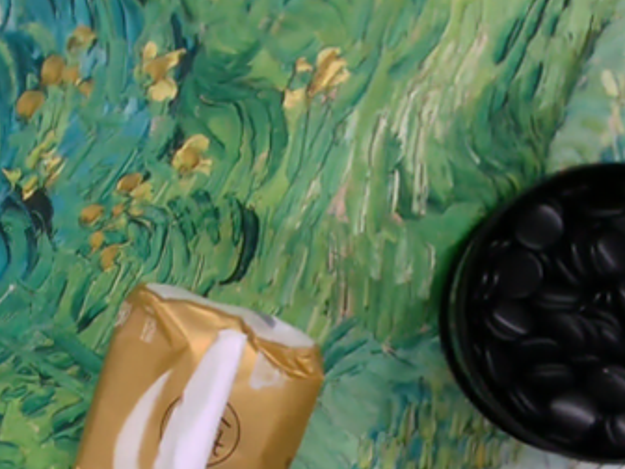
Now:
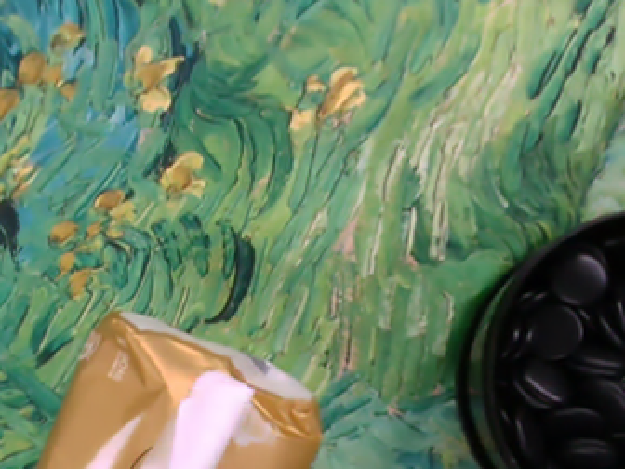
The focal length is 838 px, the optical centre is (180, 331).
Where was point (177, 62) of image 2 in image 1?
[180, 54]
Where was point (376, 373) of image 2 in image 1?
[371, 317]
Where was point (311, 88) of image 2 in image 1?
[300, 69]
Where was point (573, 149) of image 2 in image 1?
[536, 107]
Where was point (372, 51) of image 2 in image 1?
[353, 30]
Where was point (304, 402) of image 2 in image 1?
[306, 349]
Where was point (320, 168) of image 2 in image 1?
[312, 141]
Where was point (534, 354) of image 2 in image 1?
[501, 294]
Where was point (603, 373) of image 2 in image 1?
[560, 307]
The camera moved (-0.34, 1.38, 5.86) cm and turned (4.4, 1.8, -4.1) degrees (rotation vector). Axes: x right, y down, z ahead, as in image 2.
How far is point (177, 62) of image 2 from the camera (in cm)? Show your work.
In image 1: (180, 54)
Lens distortion: small
Without the rotation = (180, 54) rotated by (-4.4, -1.8, 4.1) degrees = (171, 123)
Parallax in y = 123 - 62 = 61 px
Pixels from centre = 123 - 331 = -208 px
Depth = (focal length × move down - pixels from centre × move ahead) / parallax = (838 × 1.38 - (-208) × 5.86) / 61 = (1156.44 - (-1218.88)) / 61 = 2375.32 / 61 = 38.9 cm
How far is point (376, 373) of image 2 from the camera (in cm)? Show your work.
In image 1: (371, 317)
Lens distortion: small
Without the rotation = (371, 317) rotated by (-4.4, -1.8, 4.1) degrees = (342, 394)
Parallax in x = 342 - 376 = -34 px
Pixels from centre = 342 - 180 = 162 px
Depth = (focal length × move right - pixels from centre × move ahead) / parallax = (838 × (-0.34) - 162 × 5.86) / (-34) = (-284.92 - 949.32) / (-34) = -1234.24 / (-34) = 36.3 cm
